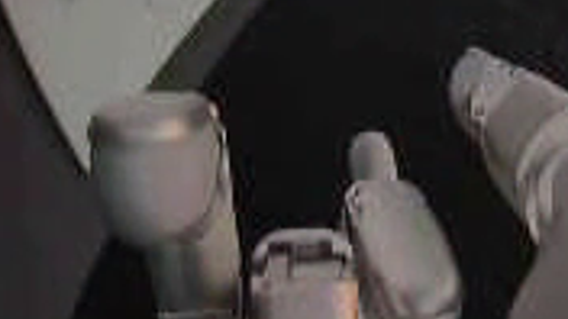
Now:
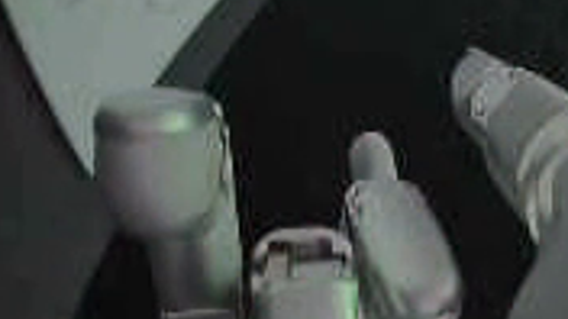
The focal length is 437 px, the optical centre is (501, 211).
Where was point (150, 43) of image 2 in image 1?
[147, 40]
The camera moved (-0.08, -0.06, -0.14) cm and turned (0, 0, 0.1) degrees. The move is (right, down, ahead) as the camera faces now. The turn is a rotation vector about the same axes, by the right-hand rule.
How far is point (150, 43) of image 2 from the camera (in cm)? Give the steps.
In image 1: (147, 40)
Lens distortion: too large to triangulate
Depth ~ 17.5 cm
